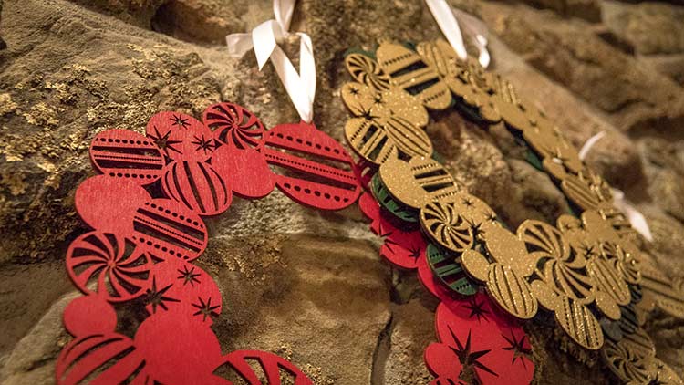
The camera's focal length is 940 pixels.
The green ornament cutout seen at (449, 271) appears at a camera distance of 23.5 inches.
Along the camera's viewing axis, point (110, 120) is 22.5 inches out.
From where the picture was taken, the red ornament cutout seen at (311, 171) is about 23.9 inches away.
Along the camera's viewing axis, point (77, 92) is 22.5 inches out.
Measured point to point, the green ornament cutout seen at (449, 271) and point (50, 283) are 9.5 inches apart.
